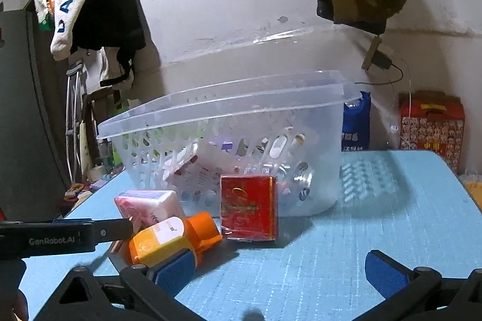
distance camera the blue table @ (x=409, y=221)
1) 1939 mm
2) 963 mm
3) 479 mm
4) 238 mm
4
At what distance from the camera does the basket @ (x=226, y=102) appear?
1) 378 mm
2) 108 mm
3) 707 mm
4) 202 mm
4
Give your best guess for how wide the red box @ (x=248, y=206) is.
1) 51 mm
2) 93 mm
1
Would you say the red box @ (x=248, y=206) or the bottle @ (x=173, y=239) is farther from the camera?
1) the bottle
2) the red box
2
